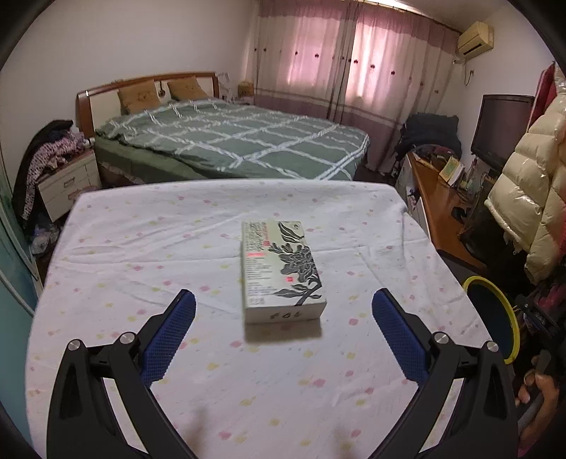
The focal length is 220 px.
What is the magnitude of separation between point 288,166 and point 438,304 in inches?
32.37

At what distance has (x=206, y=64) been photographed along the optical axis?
2.127 metres

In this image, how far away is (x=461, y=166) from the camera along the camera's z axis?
3.862 feet

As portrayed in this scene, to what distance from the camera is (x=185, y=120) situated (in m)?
1.534

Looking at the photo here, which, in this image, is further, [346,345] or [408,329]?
[346,345]

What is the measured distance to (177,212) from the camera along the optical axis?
0.286 meters

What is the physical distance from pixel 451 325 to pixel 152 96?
256.3 centimetres

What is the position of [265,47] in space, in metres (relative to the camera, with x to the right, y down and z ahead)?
(-0.244, -2.829, 2.395)

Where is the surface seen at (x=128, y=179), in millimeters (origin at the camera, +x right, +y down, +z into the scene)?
(-985, -349, 1126)

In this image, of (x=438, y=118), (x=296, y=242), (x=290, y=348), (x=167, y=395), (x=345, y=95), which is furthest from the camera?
(x=345, y=95)

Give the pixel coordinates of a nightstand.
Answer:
(67, 184)

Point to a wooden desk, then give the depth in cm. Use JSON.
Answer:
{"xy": [442, 212], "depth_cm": 87.6}

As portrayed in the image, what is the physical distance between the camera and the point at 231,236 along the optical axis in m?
0.278

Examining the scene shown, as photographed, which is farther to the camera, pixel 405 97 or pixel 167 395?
pixel 405 97

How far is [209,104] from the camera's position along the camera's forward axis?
6.706ft

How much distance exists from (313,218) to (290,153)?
84.4cm

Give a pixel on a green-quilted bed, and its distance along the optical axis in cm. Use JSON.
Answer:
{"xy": [230, 141], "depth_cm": 114.2}

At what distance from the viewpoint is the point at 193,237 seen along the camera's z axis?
266 mm

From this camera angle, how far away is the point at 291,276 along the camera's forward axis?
20.2cm

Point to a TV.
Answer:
(502, 127)

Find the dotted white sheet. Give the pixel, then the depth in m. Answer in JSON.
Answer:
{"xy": [142, 247], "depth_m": 0.236}

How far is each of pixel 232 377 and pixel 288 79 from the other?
3403mm
